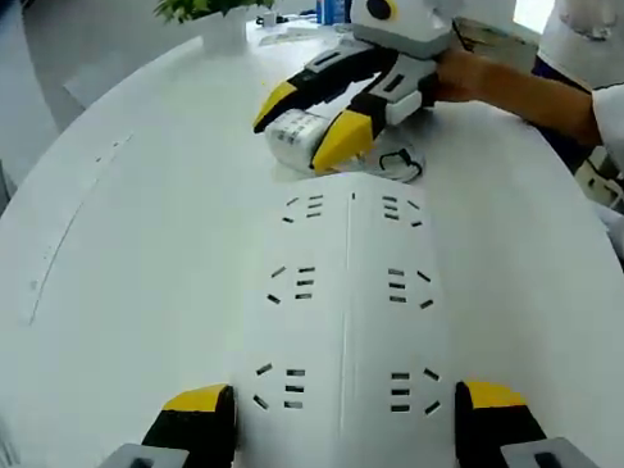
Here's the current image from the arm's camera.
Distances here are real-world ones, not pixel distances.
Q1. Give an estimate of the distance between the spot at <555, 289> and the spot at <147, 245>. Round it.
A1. Somewhere around 31 cm.

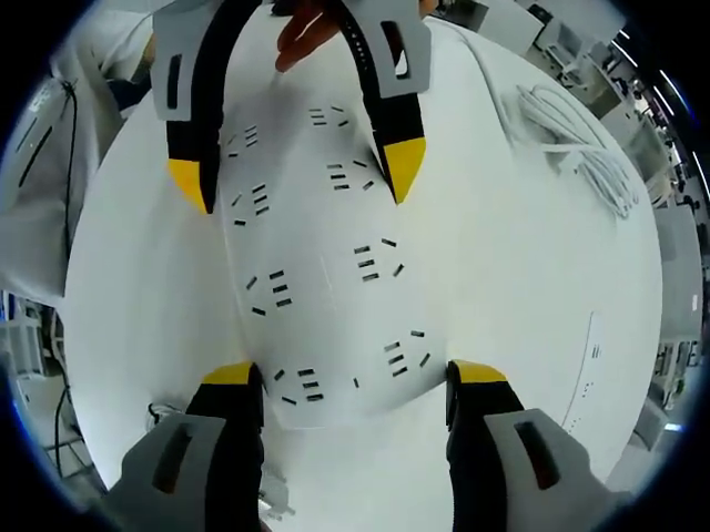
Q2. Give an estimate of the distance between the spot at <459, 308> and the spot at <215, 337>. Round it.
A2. Somewhere around 16 cm.

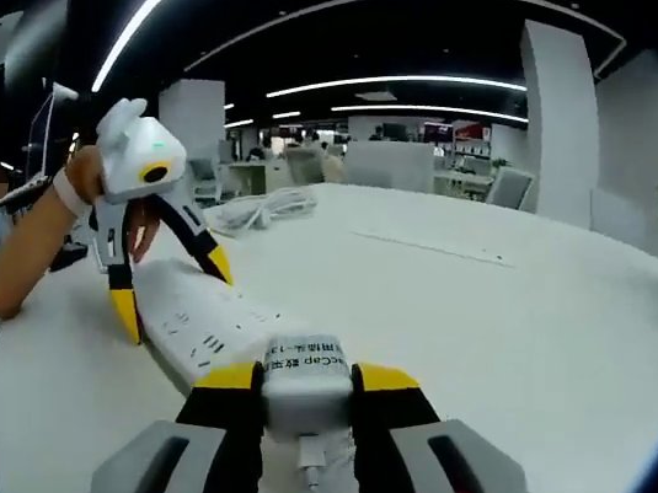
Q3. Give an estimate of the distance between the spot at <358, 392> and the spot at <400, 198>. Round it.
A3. Somewhere around 79 cm.

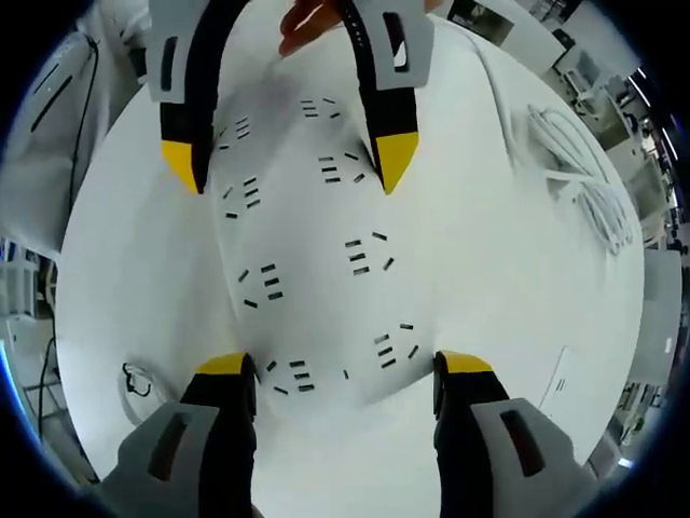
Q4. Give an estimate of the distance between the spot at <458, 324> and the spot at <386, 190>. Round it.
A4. Somewhere around 10 cm.

